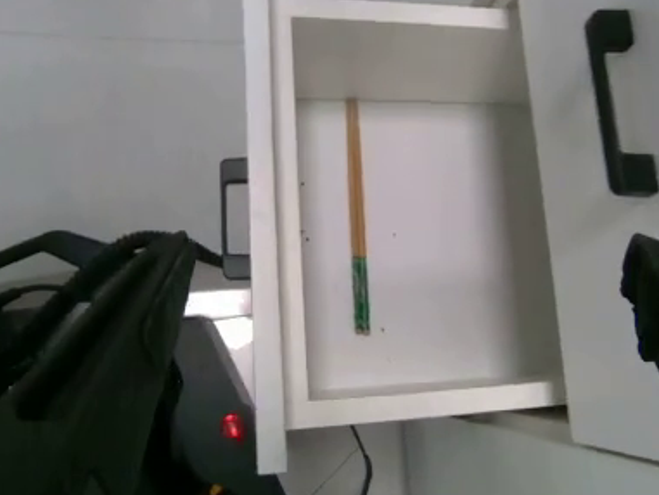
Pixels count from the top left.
1. Is the distance from the camera to pixel (x=642, y=89) smaller than the distance from the camera to the drawer at (x=262, y=213)? Format: JSON
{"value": true}
2. Is the distance from the camera to pixel (x=433, y=196) smaller than the distance from the camera to pixel (x=146, y=44)? Format: JSON
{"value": true}
3. Is the distance from the camera to pixel (x=324, y=92) smaller than the distance from the camera to pixel (x=90, y=61)? Format: JSON
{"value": true}
4. Is the distance from the camera to pixel (x=637, y=213) smaller than the distance from the camera to the wooden chopstick at (x=357, y=213)? Format: JSON
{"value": true}
5. What's the distance from my viewpoint to pixel (x=396, y=482)? I need it in centimeters. Format: JSON
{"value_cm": 82.4}
6. How long would a straight line from pixel (x=637, y=213) to the wooden chopstick at (x=357, y=213) be? I need it in centimeters. Format: JSON
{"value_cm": 27.5}
7. Can you measure the drawer at (x=262, y=213) to pixel (x=90, y=61)? I need it in centimeters. Format: JSON
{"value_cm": 71.1}
